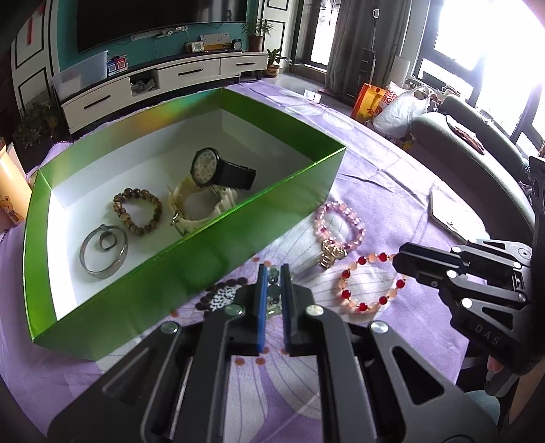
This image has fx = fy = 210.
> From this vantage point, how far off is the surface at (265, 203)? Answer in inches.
5.1in
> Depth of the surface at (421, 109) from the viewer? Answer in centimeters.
84.1cm
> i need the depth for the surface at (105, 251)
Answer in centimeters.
15.4cm
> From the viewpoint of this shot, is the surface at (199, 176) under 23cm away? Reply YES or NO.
YES
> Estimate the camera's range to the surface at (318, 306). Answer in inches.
3.2in
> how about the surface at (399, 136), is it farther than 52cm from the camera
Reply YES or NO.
YES
